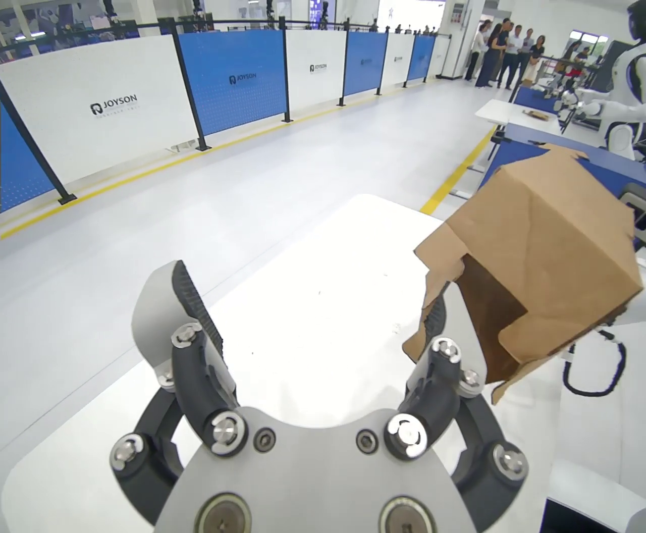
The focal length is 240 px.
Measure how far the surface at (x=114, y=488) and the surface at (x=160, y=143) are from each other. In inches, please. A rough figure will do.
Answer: Going straight from the surface at (x=114, y=488) to the surface at (x=160, y=143) covers 115 in.
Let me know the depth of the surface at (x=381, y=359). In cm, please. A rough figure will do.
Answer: In camera coordinates, the surface at (x=381, y=359) has a depth of 41 cm.
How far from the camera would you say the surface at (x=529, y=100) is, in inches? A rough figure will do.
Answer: From the viewpoint of this photo, the surface at (x=529, y=100) is 76 in away.
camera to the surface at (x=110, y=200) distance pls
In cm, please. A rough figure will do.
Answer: Along the camera's viewing axis, the surface at (x=110, y=200) is 200 cm out.
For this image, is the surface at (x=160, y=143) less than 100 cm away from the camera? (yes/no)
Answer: no
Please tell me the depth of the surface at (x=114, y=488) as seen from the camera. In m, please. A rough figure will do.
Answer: Measured from the camera, the surface at (x=114, y=488) is 0.28 m away.
